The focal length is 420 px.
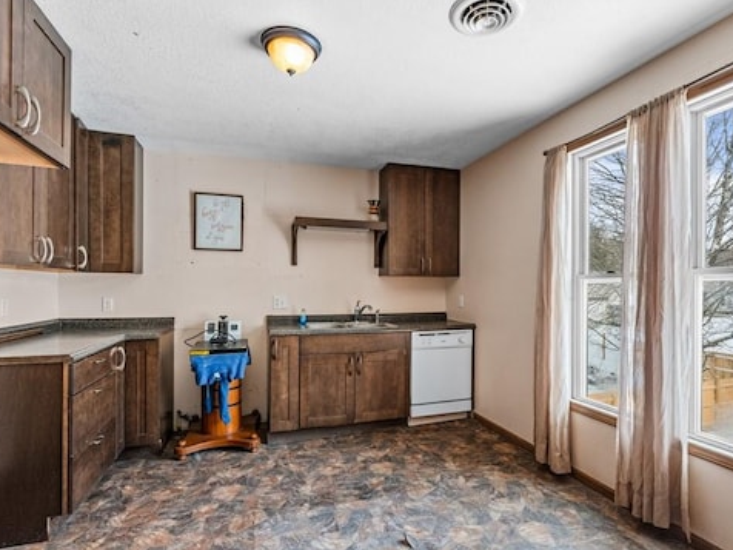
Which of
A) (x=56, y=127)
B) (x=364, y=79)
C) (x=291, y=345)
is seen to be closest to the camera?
(x=56, y=127)

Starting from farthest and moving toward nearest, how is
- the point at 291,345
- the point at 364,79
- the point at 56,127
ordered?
the point at 291,345, the point at 364,79, the point at 56,127

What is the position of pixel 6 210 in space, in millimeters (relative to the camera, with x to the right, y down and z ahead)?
(-1794, -319, 2275)

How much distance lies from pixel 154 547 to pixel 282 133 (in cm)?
272

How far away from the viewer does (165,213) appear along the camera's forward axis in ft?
12.6

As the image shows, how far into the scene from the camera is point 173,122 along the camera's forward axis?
125 inches

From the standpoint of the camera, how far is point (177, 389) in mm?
3789

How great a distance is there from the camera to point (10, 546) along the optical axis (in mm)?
2104

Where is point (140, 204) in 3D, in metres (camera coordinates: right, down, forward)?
(-1.87, -0.58, 3.71)

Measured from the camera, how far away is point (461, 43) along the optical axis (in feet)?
6.74

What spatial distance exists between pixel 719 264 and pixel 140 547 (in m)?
3.06

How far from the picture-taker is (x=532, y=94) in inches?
101

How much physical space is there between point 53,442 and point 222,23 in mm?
2161

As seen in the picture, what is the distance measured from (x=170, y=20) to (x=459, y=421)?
3559mm

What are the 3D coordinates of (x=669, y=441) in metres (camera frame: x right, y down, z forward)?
(1.46, 0.80, 1.91)

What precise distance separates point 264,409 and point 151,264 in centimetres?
161

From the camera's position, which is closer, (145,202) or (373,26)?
(373,26)

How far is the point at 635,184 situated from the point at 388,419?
2.62m

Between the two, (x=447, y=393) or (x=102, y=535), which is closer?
(x=102, y=535)

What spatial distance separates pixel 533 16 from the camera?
183 cm

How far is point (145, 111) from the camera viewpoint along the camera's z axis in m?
3.00

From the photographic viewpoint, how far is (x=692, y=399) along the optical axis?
1929 mm

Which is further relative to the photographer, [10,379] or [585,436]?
[585,436]
